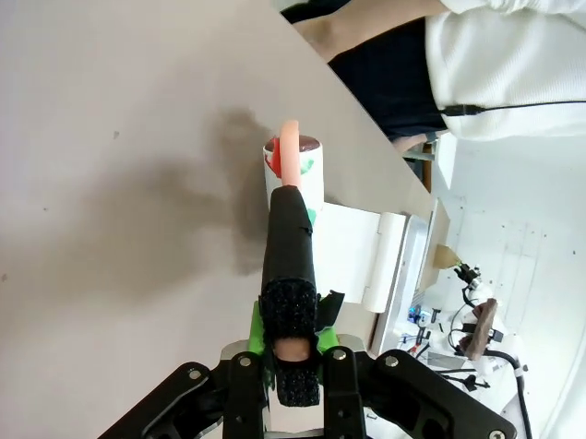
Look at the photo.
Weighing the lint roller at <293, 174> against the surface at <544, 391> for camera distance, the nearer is the lint roller at <293, 174>.
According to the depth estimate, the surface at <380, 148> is 20.7 inches from the camera.
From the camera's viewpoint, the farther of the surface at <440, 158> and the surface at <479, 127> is the surface at <440, 158>.
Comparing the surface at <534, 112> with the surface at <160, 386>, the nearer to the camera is the surface at <160, 386>.
